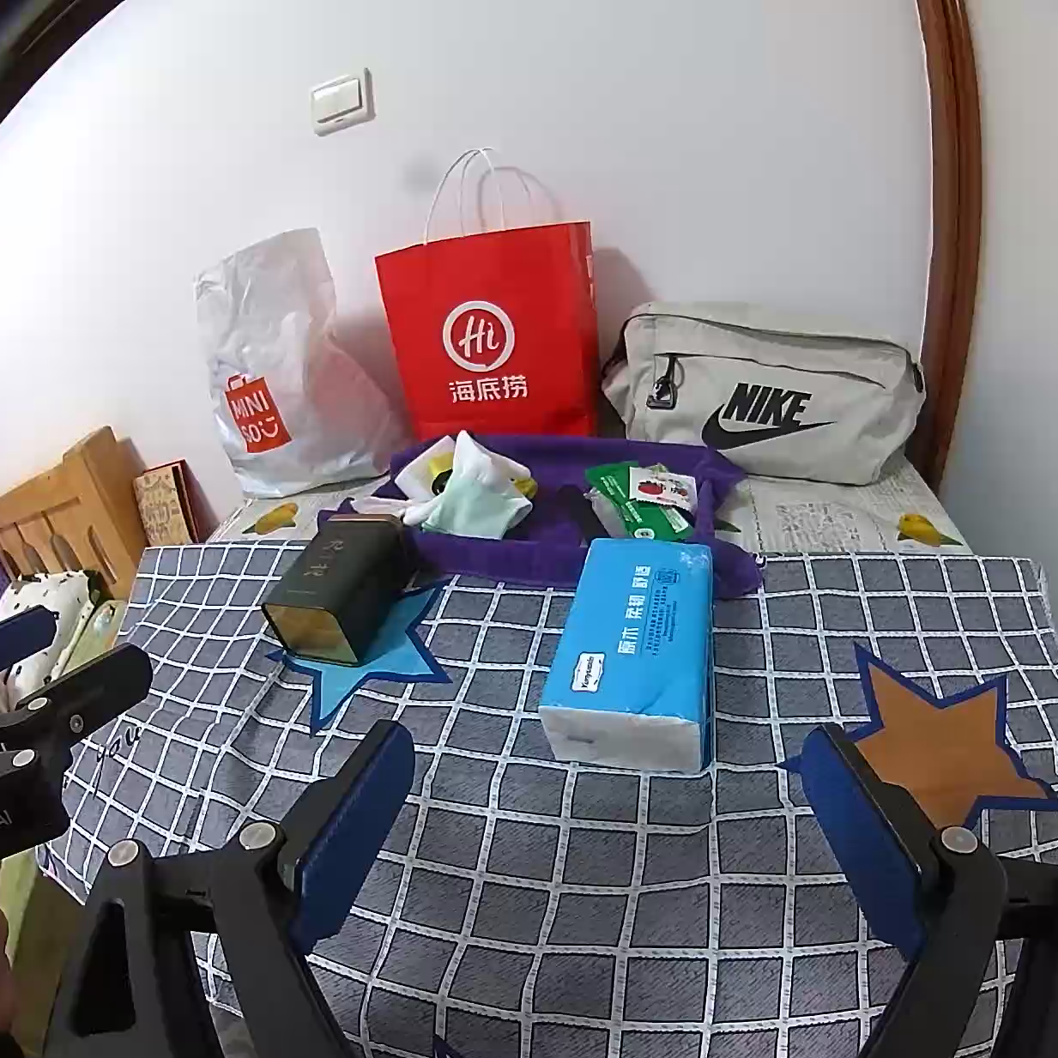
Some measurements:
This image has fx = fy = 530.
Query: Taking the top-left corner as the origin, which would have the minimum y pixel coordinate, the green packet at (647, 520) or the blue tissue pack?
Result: The green packet.
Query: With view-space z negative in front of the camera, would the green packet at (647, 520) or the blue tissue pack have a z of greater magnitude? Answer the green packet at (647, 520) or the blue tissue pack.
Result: The green packet.
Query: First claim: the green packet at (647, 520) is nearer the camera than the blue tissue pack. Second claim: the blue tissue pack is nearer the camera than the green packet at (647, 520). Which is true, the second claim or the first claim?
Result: The second claim.
